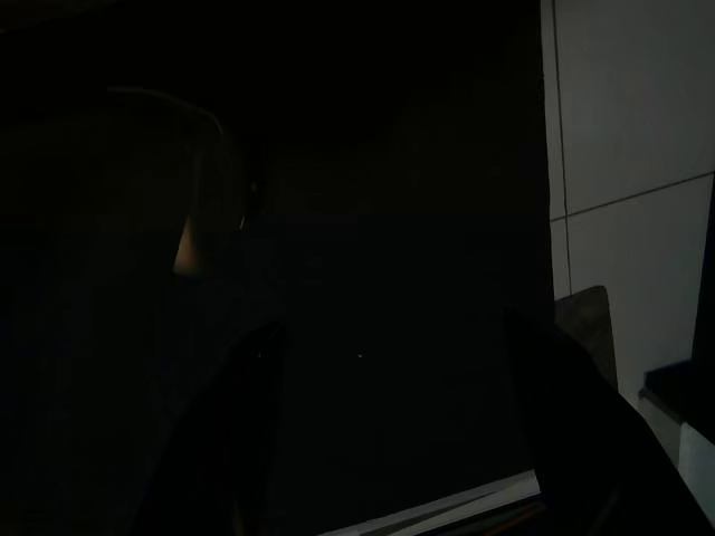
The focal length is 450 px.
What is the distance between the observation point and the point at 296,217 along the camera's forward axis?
0.535 m

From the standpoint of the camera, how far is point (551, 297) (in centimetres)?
69.0

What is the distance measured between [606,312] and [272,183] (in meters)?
0.611

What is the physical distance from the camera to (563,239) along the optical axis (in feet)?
2.203

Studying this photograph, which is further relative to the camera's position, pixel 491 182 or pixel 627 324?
pixel 627 324

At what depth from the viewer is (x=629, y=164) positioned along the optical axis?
0.675 meters

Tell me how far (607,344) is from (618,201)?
0.896ft

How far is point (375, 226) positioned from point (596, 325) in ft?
1.599

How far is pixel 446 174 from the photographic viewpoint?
0.555 meters

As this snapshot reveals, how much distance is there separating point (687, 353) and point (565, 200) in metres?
0.462

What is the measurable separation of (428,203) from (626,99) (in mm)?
338

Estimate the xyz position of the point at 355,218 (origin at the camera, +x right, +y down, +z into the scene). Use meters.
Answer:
(-0.003, -0.052, 0.549)

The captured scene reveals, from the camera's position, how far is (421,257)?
57.1 centimetres

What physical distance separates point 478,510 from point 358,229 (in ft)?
1.883

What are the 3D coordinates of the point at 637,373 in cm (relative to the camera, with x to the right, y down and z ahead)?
(51.9, 20.9, 83.8)

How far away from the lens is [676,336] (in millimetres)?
838

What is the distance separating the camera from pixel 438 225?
1.860 feet

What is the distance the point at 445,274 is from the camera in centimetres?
58.3

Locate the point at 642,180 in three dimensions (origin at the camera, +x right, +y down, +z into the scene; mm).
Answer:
(438, -125, 694)
